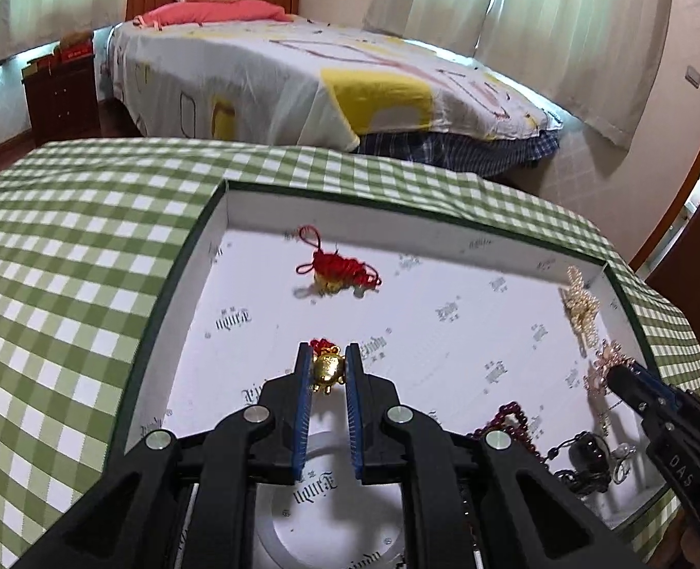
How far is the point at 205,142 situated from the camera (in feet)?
1.066

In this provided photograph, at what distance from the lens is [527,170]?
1424 millimetres

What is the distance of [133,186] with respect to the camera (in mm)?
206

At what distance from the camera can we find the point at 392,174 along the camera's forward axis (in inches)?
12.90

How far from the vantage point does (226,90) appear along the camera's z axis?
428 mm

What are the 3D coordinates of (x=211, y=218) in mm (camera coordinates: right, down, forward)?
(-79, -38, 166)

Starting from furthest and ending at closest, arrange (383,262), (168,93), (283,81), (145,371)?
(168,93)
(283,81)
(383,262)
(145,371)

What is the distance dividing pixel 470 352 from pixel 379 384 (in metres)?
0.105

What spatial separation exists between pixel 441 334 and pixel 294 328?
0.277 ft

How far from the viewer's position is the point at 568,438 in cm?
14.6

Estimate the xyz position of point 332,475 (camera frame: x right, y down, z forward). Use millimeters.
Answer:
(-6, 81, 117)

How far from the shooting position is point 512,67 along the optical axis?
3.740 ft

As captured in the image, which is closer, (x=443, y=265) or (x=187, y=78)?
(x=443, y=265)

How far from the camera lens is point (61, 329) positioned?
4.80 inches

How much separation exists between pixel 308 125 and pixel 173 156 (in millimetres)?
171

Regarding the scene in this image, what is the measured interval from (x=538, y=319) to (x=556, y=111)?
1.567 metres

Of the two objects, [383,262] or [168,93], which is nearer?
[383,262]

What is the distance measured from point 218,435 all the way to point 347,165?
0.298 meters

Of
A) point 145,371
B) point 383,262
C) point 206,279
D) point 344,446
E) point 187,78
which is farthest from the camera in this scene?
point 187,78

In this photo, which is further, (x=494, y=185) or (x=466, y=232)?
(x=494, y=185)

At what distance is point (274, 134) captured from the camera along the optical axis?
38.3cm

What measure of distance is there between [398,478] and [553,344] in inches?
7.44

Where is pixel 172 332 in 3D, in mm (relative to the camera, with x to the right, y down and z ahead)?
(-80, 22, 126)
